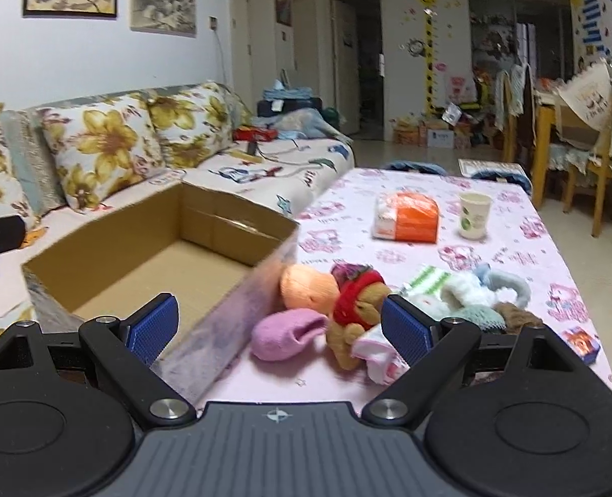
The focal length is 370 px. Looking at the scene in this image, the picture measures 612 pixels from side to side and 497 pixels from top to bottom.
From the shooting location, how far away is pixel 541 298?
390 millimetres

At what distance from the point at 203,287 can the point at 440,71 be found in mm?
4030

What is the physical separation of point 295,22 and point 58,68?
2.443m

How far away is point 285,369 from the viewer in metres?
0.281

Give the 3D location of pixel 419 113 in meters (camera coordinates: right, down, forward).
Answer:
(1.272, -1.455, 3.793)

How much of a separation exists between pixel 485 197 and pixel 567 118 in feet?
5.725

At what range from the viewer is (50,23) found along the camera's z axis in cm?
109.3

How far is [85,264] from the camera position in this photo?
28.7 centimetres

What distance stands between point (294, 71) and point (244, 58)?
0.569m

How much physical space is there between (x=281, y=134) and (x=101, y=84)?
2.984ft

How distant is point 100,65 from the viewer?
55.11 inches

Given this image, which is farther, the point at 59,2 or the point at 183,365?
the point at 59,2

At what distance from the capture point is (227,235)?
14.92 inches

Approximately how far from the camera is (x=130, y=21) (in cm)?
147.2

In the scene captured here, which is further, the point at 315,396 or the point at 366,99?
the point at 366,99

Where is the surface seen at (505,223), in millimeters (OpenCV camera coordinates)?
(359, -37, 599)

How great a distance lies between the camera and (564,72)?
3.238 m

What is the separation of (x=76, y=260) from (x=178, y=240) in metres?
0.133

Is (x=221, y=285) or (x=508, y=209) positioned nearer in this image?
(x=221, y=285)

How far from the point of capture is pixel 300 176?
3.338ft

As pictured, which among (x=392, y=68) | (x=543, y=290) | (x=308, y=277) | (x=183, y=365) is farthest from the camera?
(x=392, y=68)

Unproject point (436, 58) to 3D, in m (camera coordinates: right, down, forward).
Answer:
(1.460, -2.005, 3.484)

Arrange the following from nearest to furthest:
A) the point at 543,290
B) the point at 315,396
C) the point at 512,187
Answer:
the point at 315,396 → the point at 543,290 → the point at 512,187
